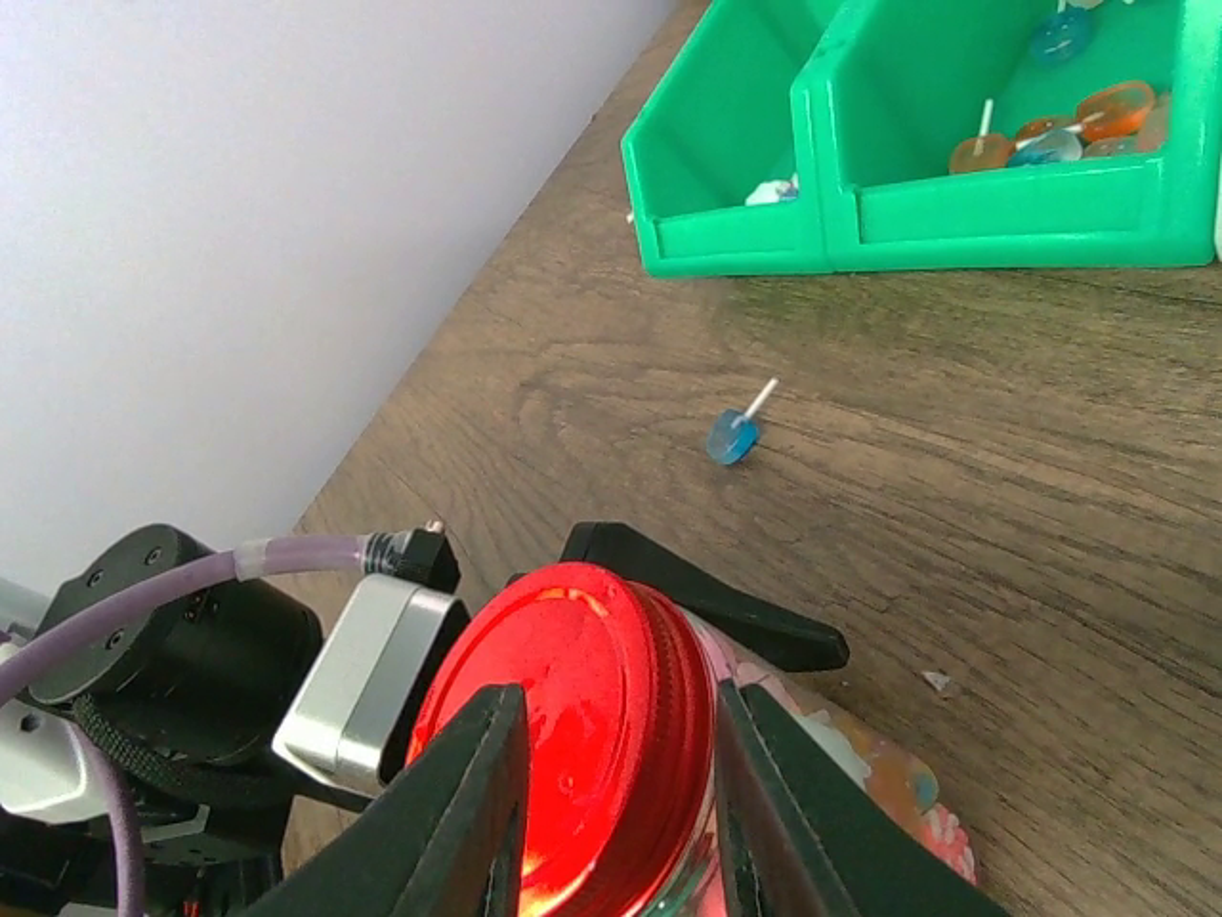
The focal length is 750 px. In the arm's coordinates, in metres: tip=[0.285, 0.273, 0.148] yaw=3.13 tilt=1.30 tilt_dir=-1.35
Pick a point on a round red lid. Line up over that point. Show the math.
Round red lid: at (573, 698)
Going straight down, the gripper lands at: (700, 769)
Gap right in the image ~ -0.020 m
Gap up in the image ~ 0.015 m
Image right, in the arm's axes = (cos(yaw), sin(yaw)) = (cos(3.13), sin(3.13)) = (-1.000, 0.012)
Image up, in the arm's axes = (-sin(yaw), cos(yaw)) = (-0.012, -1.000)
Move = gap right * image right + gap up * image up = -0.020 * (-1.000, 0.012) + 0.015 * (-0.012, -1.000) = (0.020, -0.015) m
Target = tip + move = (0.285, 0.273) + (0.020, -0.015) = (0.305, 0.258) m
Distance to move = sqrt(0.020**2 + (-0.015)**2) = 0.025 m
Already lined up (within 0.02 m)? 0.025 >= 0.02, so no
